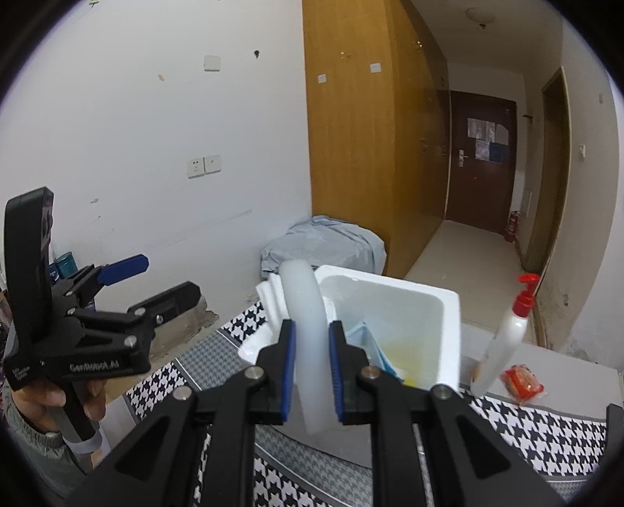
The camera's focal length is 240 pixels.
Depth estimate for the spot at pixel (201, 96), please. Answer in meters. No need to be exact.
It's roughly 0.79 meters from the lens.

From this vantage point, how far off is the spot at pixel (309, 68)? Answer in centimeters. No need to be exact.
About 114 centimeters from the camera.

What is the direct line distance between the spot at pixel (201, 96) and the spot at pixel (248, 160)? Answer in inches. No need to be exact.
It's about 17 inches.

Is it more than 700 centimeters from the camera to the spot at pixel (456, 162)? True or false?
False.

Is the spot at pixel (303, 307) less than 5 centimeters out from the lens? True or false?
False.

